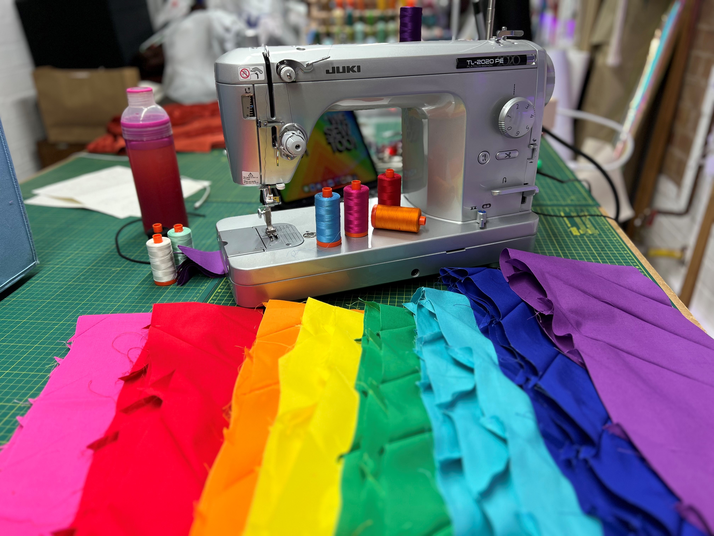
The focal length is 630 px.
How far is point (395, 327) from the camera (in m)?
0.748
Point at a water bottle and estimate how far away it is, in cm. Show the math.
Location: (153, 160)
Endpoints: (137, 87), (167, 229)
Size in the image = √((167 - 137)² + (229 - 87)²) = 145 px
True size ≈ 21.2 cm
Depth = focal length · true size / size in the image = 630 · 21.2 / 145 = 92.1 cm
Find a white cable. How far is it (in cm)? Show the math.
Location: (605, 123)
Endpoints: (558, 108), (624, 164)
Size in the image = √((624 - 558)² + (164 - 108)²) = 87 px
True size ≈ 19.6 cm
Depth = focal length · true size / size in the image = 630 · 19.6 / 87 = 141.9 cm
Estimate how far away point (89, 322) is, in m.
0.790
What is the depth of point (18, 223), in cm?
86.5
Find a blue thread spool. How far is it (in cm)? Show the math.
Location: (328, 218)
Endpoints: (326, 188), (329, 246)
Size in the image = √((329 - 326)² + (246 - 188)²) = 58 px
True size ≈ 7.5 cm
Depth = focal length · true size / size in the image = 630 · 7.5 / 58 = 81.5 cm
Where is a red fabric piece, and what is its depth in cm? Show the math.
Location: (183, 127)
Endpoints: (86, 147), (220, 124)
Size in the image = √((220 - 86)² + (147 - 124)²) = 136 px
True size ≈ 29.4 cm
Depth = focal length · true size / size in the image = 630 · 29.4 / 136 = 136.2 cm
